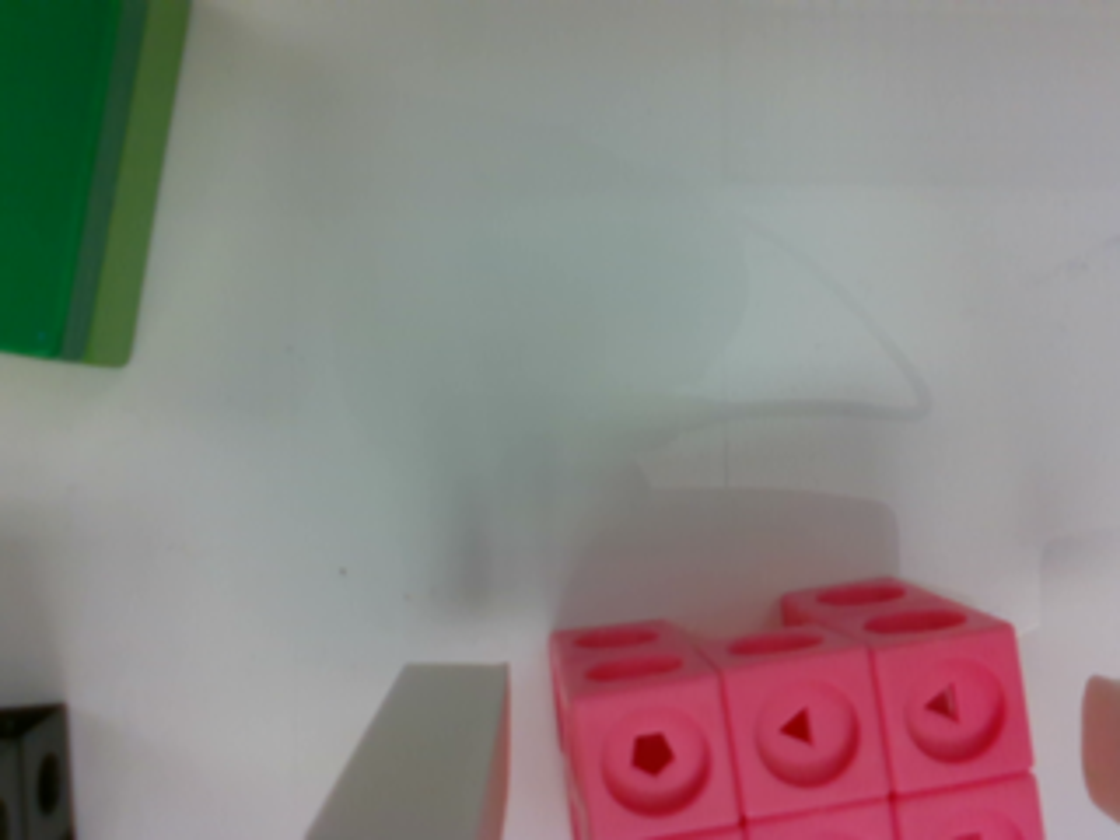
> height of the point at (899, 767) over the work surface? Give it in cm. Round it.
4 centimeters
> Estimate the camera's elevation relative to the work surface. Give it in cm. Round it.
17 centimeters
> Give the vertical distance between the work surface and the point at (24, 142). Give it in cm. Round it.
3 centimeters
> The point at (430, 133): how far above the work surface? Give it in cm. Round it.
0 centimeters
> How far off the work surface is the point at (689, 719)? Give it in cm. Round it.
4 centimeters
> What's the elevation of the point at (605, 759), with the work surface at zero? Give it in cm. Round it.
3 centimeters
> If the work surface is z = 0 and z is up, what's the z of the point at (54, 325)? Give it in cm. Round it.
3 centimeters
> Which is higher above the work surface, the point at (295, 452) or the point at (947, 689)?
The point at (947, 689)
